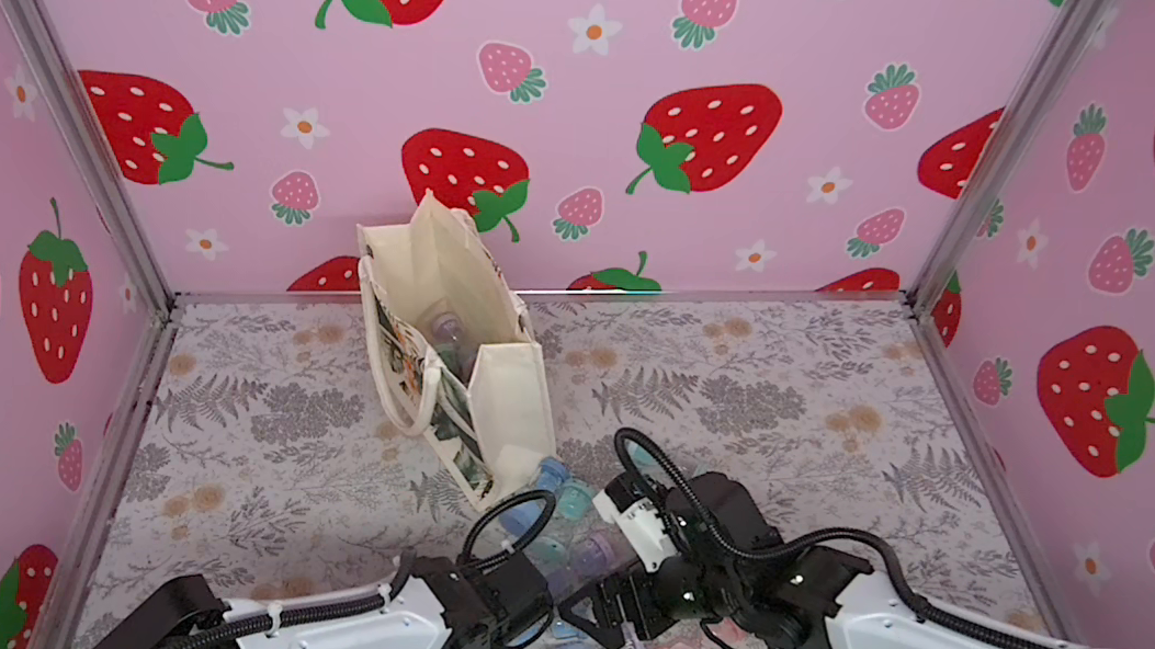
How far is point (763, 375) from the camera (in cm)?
114.3
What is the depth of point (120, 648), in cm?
47.0
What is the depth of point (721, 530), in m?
0.64
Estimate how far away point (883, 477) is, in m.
1.04
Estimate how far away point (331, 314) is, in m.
1.22
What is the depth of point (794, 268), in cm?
124.5
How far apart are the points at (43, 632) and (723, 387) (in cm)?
92.5
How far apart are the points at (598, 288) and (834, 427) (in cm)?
40.8
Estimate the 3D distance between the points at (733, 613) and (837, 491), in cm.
41.8
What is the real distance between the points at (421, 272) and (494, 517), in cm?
36.1
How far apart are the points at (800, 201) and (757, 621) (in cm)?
72.2
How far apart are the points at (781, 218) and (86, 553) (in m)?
1.06
